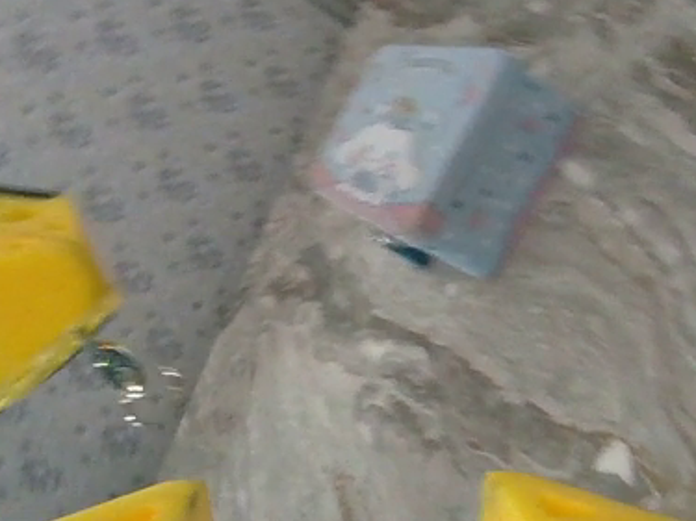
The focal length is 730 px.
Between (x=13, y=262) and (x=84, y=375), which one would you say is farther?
(x=84, y=375)

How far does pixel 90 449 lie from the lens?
0.798m

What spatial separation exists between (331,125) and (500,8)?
9.67 inches

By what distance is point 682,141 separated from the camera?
387 mm

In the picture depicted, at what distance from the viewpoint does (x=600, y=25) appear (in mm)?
482

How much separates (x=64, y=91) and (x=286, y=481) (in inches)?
18.83

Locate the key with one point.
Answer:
(123, 375)

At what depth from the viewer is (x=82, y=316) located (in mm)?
157

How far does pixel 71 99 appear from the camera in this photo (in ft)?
2.521

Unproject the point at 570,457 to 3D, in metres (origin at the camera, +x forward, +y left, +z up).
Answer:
(0.364, -0.111, -0.098)

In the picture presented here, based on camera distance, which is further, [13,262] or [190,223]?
[190,223]

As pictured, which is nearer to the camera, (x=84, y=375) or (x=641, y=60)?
(x=641, y=60)

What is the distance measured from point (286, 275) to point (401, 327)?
216mm

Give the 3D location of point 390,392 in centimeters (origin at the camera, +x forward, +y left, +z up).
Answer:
(50.4, -2.9, -9.1)

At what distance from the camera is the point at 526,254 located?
0.450m

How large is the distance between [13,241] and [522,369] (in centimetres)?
31.5

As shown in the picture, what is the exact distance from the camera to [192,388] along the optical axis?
2.797 feet

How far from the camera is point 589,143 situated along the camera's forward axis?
1.462 feet
